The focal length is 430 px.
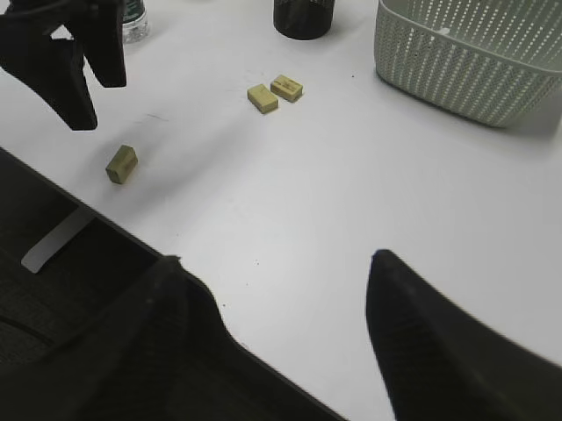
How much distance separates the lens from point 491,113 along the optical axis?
0.452 meters

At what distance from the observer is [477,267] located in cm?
37.2

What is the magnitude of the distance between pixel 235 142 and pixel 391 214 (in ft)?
0.568

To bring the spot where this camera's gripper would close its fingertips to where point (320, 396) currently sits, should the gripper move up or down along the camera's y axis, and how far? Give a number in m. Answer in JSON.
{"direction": "down", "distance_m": 0.119}

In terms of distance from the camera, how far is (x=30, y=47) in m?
0.262

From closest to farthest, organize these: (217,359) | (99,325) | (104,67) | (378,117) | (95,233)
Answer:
(99,325), (104,67), (378,117), (217,359), (95,233)

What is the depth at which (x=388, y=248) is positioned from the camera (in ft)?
1.246

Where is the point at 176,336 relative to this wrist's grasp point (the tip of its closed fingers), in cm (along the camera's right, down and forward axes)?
(-2.5, 1.0, -1.2)

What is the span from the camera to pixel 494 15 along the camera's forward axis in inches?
20.27

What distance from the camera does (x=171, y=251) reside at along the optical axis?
0.373m

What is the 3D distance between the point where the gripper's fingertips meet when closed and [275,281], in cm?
24.3

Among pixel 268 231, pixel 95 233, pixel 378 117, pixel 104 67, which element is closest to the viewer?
pixel 104 67

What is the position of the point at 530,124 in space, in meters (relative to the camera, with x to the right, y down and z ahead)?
(0.272, -0.077, 0.477)

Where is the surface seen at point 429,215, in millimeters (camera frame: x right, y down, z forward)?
(136, 20, 401)

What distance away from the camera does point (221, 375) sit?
1.034m

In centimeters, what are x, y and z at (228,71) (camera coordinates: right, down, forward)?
(-6.4, -14.6, 51.4)

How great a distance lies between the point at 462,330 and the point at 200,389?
3.464 ft

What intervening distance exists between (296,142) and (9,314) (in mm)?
1025

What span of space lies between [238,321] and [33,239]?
110.6 centimetres

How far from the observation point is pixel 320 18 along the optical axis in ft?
1.771

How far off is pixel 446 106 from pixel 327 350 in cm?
29.9

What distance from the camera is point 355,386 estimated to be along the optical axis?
0.314m

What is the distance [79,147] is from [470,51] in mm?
394

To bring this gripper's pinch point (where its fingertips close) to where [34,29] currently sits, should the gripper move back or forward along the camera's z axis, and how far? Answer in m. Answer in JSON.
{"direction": "forward", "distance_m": 0.135}

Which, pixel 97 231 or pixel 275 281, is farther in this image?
pixel 97 231

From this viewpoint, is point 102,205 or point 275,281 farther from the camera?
point 102,205

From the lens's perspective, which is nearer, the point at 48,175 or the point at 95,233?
the point at 48,175
